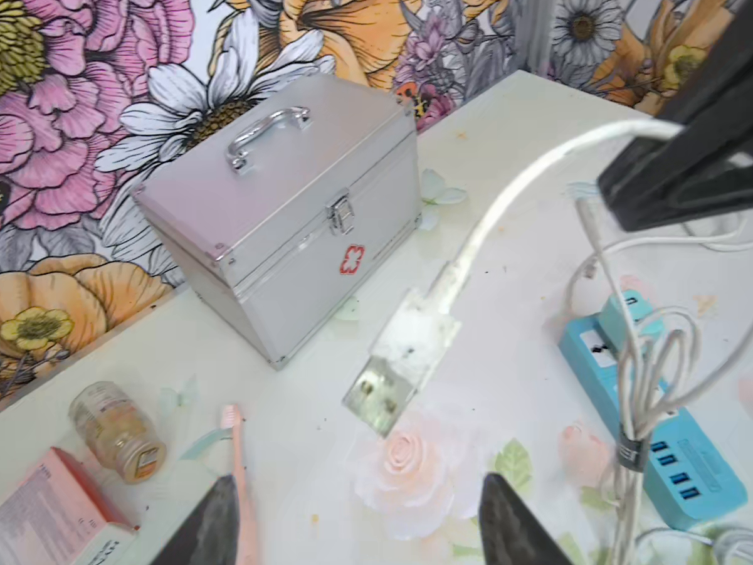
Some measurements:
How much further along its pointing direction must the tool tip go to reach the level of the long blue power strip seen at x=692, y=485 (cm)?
13.9
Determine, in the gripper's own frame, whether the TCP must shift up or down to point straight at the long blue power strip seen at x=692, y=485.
down
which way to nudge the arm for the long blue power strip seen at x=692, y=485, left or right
right
